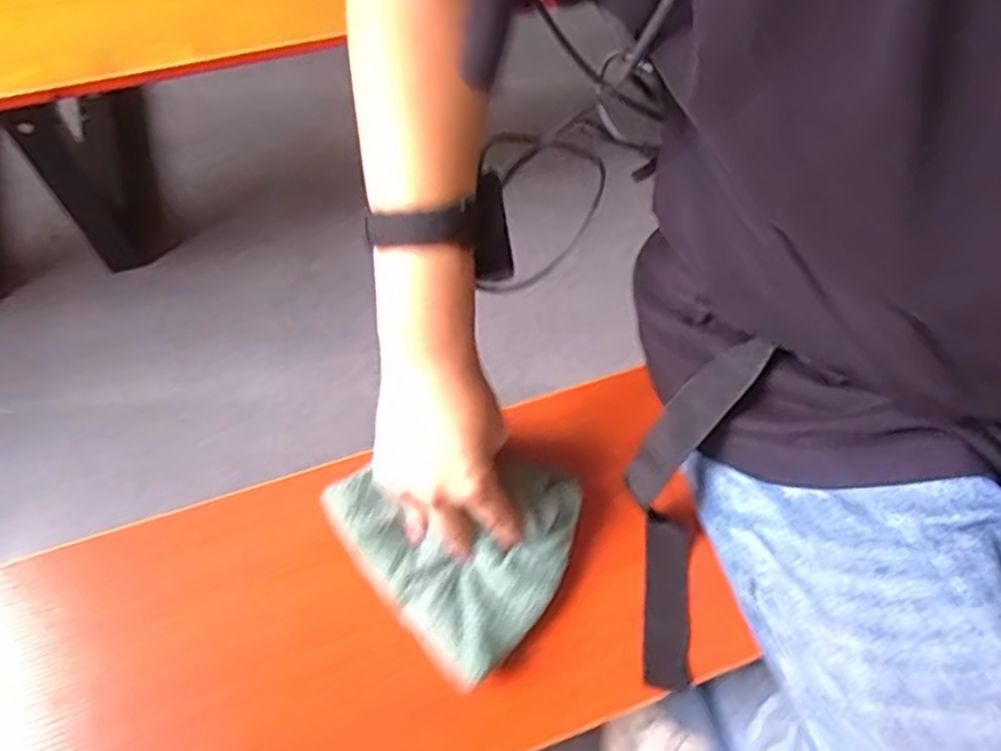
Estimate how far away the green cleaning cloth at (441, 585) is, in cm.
51.0
